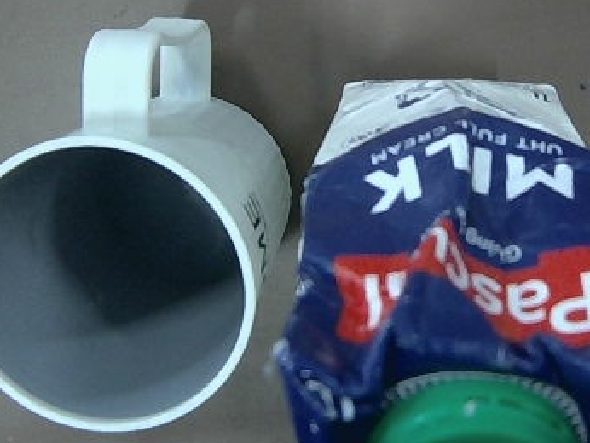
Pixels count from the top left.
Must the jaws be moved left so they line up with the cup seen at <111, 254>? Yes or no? Yes
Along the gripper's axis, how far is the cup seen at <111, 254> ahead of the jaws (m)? 0.118 meters
